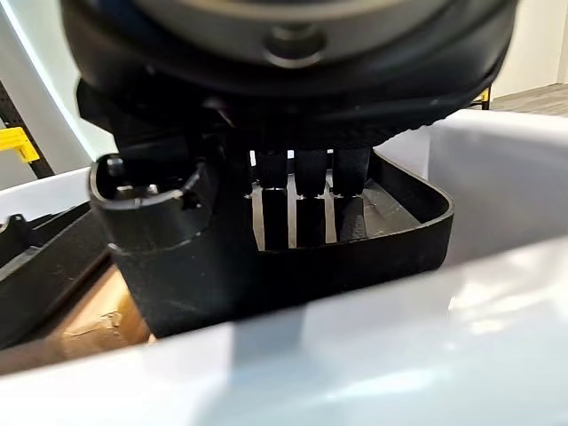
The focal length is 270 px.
Question: What's the range from the camera to the spot at column 134, row 380?
Answer: 6.2 centimetres.

Question: How far into the scene is the spot at column 421, row 390, counting from the camera?
Answer: 5.4 centimetres.

Question: Distance, the spot at column 421, row 390 to the spot at column 242, row 342?
Answer: 3.9 centimetres.

Question: Depth estimate for the spot at column 157, row 142, please.
Answer: 6.3 centimetres.

Question: Guess how far the spot at column 216, row 328 is from the lens.
Answer: 6.7 centimetres.

Question: What's the z-distance of the spot at column 201, row 357 from the camera?
Answer: 6.3 centimetres.

Question: I'd like the distance from the camera to the spot at column 311, row 122.
Answer: 6.2 centimetres.

Question: The spot at column 242, row 342 — depth?
Answer: 6.3 centimetres.

